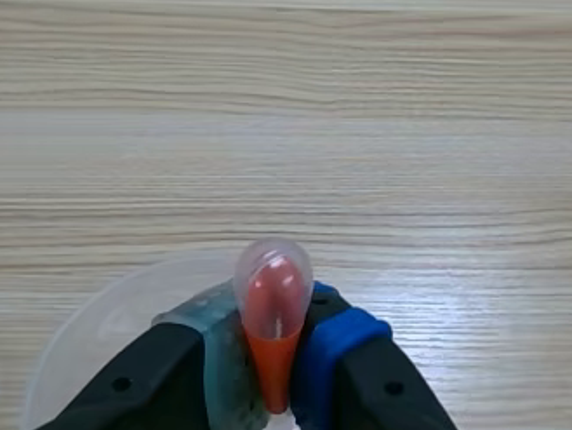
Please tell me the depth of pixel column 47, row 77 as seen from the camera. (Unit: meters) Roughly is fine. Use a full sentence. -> From where the picture was taken, pixel column 47, row 77 is about 0.34m away.
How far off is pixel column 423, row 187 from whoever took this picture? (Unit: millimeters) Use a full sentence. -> From the viewpoint of this photo, pixel column 423, row 187 is 303mm away.
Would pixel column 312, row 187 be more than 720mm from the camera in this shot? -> No
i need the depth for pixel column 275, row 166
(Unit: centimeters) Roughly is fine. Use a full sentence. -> Pixel column 275, row 166 has a depth from the camera of 31cm.
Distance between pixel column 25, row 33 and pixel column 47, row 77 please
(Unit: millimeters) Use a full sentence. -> As the crow flies, pixel column 25, row 33 to pixel column 47, row 77 is 34mm.
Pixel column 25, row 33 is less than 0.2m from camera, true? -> No
